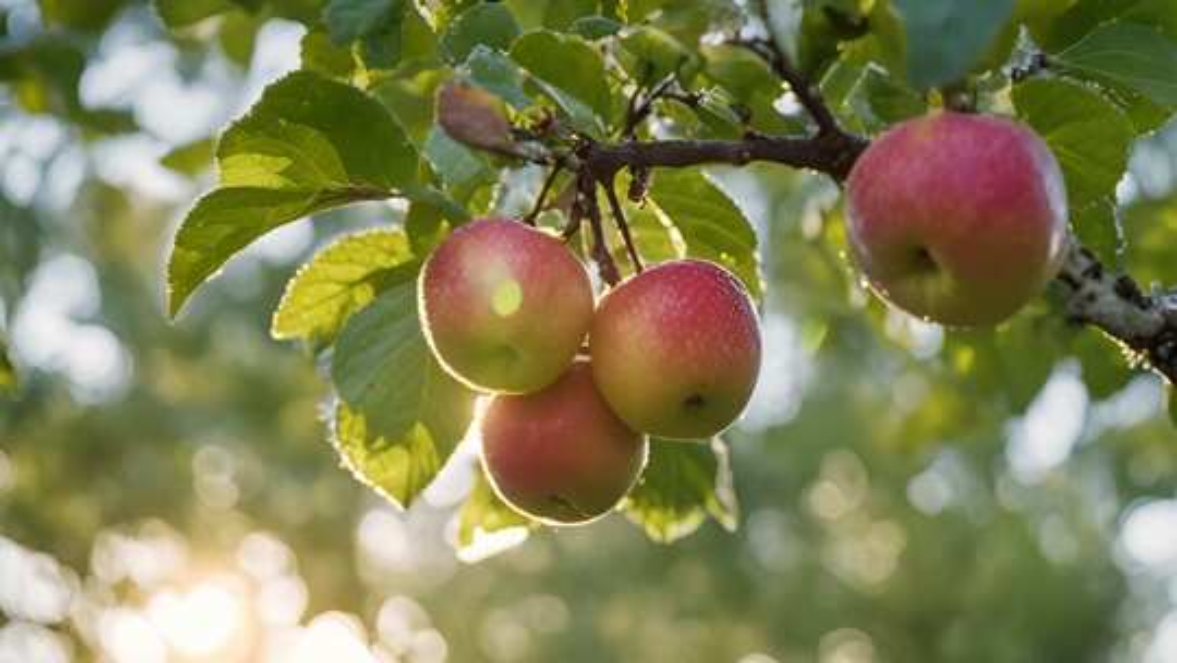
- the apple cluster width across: 4.4 inches
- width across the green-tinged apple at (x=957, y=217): 2.6 inches
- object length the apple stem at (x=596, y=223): 1.6 inches
